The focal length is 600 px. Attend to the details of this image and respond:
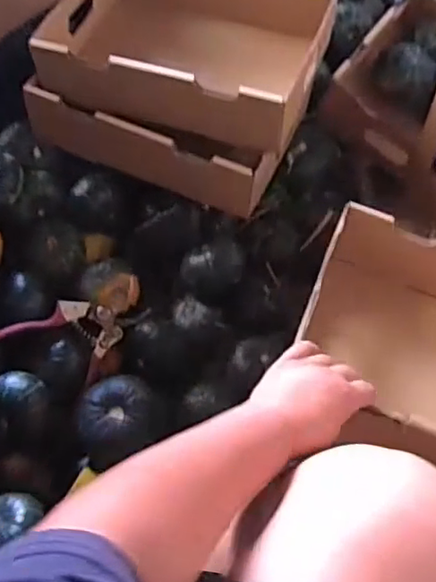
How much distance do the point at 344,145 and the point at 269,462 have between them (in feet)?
2.109

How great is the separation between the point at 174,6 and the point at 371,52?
358 millimetres

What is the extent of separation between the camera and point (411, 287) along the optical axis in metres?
0.780

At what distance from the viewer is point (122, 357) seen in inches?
31.62

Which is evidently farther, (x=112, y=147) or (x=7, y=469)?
(x=112, y=147)

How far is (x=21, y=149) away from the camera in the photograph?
0.881m

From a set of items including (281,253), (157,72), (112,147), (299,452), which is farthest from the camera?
(281,253)

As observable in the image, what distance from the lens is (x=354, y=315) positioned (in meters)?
0.781

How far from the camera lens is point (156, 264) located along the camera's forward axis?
871mm

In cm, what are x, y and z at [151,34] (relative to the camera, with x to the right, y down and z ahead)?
(-9.6, -37.1, 87.5)

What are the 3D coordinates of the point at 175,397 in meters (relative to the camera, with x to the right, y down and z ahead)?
(-0.055, 0.139, 0.784)

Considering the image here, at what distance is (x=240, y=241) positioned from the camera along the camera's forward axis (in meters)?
0.917

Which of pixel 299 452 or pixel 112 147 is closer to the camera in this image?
pixel 299 452

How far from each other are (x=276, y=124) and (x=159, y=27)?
27.9 cm

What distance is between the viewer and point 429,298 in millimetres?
775

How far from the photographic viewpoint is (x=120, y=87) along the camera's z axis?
30.05 inches

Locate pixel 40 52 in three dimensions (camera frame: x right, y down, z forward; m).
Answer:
(-0.226, -0.304, 0.770)

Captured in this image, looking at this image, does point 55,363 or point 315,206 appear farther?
point 315,206

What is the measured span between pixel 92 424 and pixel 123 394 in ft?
0.177

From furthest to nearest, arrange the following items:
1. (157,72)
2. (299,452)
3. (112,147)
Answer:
(112,147), (157,72), (299,452)

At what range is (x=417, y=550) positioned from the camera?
0.359 meters

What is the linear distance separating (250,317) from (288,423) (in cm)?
46.4

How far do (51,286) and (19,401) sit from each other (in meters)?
0.199
